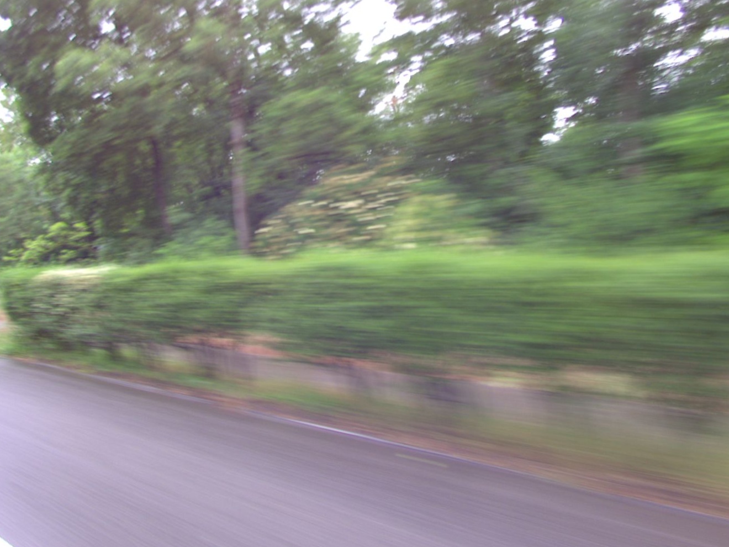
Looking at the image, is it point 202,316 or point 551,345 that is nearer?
point 551,345

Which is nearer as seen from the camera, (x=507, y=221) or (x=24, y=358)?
(x=24, y=358)

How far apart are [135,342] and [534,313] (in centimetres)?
623

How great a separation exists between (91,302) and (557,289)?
7.33 metres

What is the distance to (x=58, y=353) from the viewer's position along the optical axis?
10.5m

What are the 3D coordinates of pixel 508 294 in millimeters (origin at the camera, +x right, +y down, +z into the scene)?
(1177, 170, 4656)

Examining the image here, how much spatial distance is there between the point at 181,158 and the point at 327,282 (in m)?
23.7

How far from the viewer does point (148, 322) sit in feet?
25.3

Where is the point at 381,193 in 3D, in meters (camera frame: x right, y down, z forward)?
(0.41, -1.98, 14.10)

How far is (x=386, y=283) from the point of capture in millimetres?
5307

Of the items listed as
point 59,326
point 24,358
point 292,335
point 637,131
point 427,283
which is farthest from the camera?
point 637,131

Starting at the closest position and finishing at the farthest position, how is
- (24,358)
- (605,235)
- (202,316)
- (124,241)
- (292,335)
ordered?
(292,335) < (202,316) < (24,358) < (605,235) < (124,241)

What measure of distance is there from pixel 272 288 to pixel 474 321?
245 cm

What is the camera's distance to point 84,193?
1836 centimetres

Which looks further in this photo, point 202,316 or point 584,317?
point 202,316

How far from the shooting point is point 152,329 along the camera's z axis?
788 cm

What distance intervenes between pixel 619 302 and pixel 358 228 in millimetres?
10263

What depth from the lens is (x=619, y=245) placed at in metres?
10.7

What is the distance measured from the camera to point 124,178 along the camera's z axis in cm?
2426

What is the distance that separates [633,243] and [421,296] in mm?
7223

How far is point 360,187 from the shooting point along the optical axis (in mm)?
13964

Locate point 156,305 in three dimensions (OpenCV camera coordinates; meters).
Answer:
(-2.95, 0.43, 7.59)

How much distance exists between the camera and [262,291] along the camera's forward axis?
6.32m
